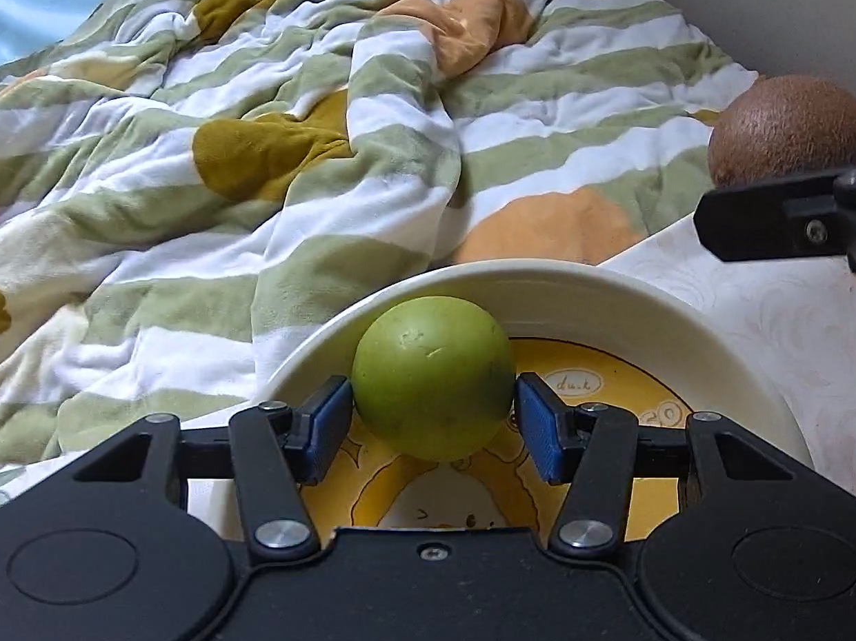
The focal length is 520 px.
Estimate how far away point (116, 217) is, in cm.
45.0
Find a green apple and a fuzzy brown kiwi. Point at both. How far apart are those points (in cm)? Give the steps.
Green apple: pixel (432, 373), depth ≈ 13.1 cm
Fuzzy brown kiwi: pixel (788, 125), depth ≈ 9.5 cm
Difference in the image plane ≈ 10.2 cm
Depth difference = 13.1 - 9.5 = 3.6 cm
Distance = √(difference in the image plane² + depth difference²) = √(10.2² + 3.6²) = 10.8 cm
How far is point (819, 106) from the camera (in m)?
0.093
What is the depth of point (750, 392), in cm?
15.0
